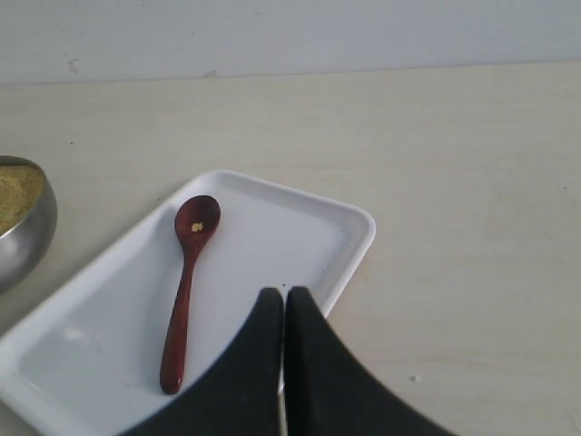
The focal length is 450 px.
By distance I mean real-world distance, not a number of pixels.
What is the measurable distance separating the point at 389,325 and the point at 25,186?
317mm

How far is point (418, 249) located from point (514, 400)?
0.436ft

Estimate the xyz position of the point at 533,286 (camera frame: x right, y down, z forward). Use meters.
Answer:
(0.177, 0.064, 0.328)

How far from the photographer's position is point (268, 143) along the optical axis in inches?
20.92

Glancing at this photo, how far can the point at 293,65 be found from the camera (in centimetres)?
66.2

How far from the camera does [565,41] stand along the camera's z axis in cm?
58.1

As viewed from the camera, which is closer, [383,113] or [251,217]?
[251,217]

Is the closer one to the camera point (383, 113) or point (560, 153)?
point (560, 153)

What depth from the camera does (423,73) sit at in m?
0.651

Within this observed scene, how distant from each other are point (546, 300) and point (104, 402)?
30.4 centimetres

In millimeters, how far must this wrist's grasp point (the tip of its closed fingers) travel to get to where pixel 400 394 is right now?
187

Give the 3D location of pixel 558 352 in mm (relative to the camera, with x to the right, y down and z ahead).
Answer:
(169, 97, 284)

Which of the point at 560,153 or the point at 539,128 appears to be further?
the point at 539,128

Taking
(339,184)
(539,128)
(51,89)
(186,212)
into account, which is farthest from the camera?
(51,89)

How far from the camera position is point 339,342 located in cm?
8.9

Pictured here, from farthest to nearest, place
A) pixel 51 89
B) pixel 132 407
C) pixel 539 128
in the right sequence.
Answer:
pixel 51 89, pixel 539 128, pixel 132 407

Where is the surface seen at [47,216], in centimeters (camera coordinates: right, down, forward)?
(-18.9, 1.4, 35.3)

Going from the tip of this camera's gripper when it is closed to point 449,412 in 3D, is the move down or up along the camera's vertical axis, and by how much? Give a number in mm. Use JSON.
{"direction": "down", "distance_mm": 91}

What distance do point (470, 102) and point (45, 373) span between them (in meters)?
0.531

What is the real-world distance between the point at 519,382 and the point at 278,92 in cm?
48.5

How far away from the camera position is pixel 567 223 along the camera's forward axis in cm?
37.7

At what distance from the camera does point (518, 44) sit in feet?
1.944

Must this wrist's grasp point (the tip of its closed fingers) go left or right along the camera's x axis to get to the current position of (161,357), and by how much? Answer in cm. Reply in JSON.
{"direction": "left", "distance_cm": 8.7}

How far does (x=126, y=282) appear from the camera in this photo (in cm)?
36.8

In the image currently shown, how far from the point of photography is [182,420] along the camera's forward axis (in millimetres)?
60

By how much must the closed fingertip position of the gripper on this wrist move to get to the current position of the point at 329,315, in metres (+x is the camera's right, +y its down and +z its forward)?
(0.029, 0.052, 0.202)

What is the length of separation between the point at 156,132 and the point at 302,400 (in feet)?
1.759
